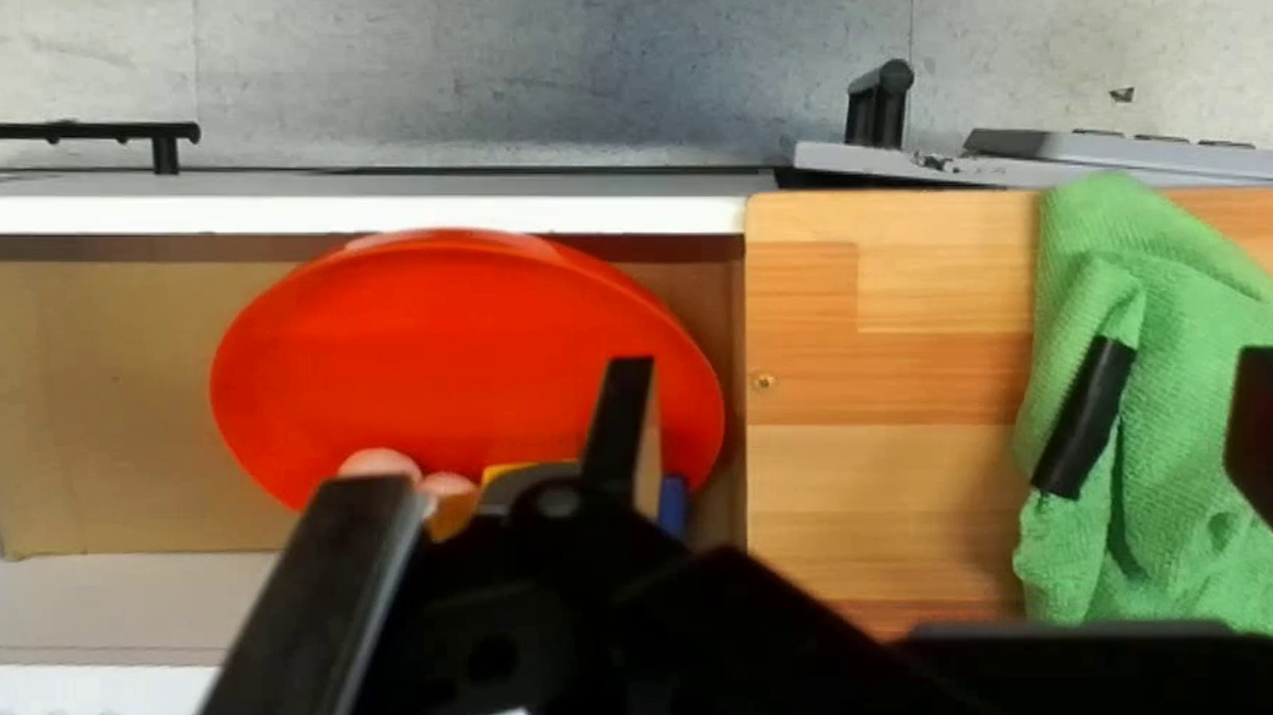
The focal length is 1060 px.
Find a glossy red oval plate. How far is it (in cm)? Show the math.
Location: (452, 376)
Opposite edges: (210, 380), (700, 350)
Apparent size = √((700 − 210)² + (380 − 350)²) = 491 px
Physical size ≈ 17.4 cm
Distance from the camera = focal length × physical size / apparent size = 1060 × 17.4 / 491 = 37.6 cm
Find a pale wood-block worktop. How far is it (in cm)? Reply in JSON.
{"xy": [893, 475], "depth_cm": 35.6}
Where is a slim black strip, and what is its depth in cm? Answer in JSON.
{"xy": [1087, 418], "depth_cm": 31.9}
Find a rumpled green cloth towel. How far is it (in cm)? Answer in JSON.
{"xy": [1169, 434], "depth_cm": 32.3}
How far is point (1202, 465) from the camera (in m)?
0.321
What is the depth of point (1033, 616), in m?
0.343
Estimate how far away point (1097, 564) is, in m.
0.333
